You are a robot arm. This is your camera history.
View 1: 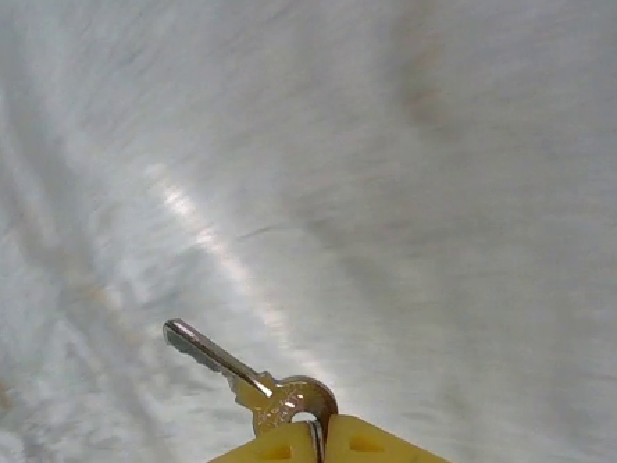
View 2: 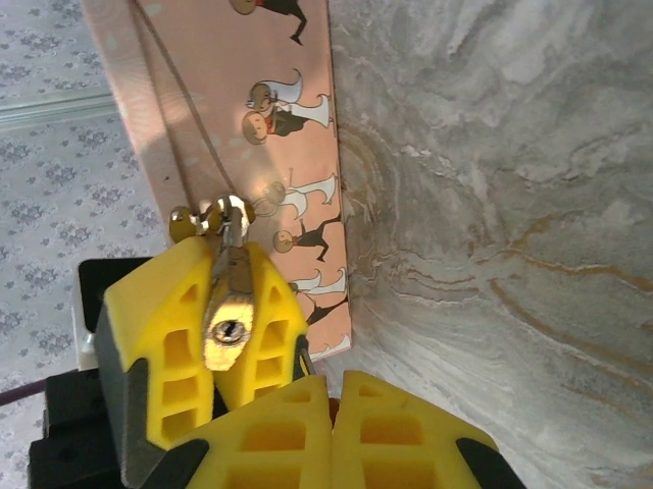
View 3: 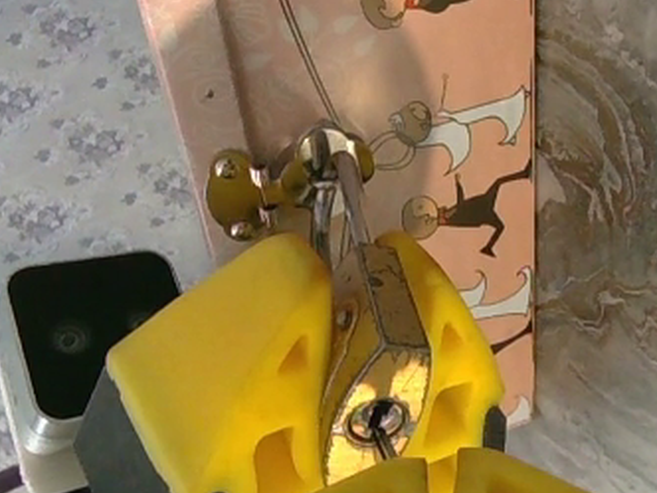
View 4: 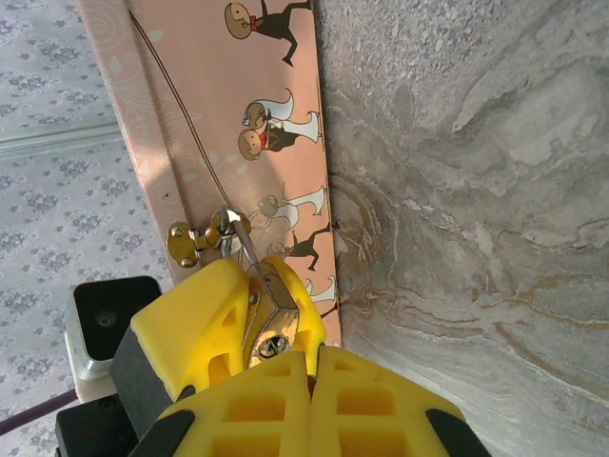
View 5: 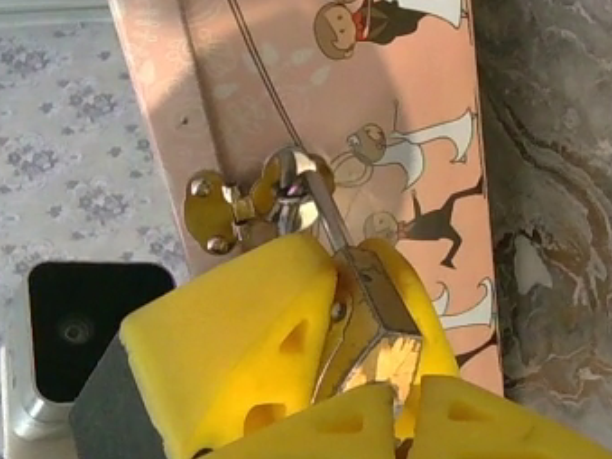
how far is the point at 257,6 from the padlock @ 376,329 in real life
3.3 in
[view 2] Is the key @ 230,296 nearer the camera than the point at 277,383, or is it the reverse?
The key @ 230,296
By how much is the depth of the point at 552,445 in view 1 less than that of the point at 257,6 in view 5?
1.2 in
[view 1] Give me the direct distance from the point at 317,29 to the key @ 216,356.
3.2 in
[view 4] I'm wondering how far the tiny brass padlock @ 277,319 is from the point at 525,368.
2.9 in
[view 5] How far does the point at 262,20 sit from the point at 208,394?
3.4 in
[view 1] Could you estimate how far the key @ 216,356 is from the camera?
5.4 in
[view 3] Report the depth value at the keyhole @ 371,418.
4.7 in
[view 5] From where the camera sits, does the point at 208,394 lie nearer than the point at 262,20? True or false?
True
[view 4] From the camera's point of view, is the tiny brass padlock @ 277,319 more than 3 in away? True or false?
True
